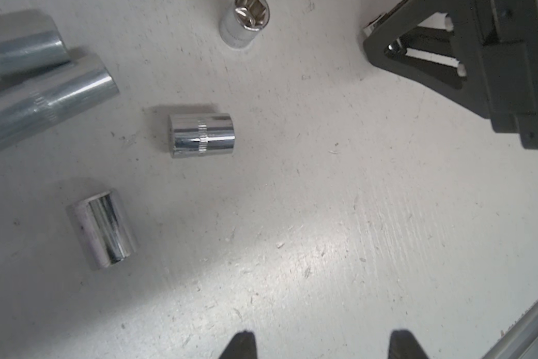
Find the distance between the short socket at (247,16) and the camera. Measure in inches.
5.9
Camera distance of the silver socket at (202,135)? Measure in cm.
14.5
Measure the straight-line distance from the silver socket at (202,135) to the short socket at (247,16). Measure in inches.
2.0
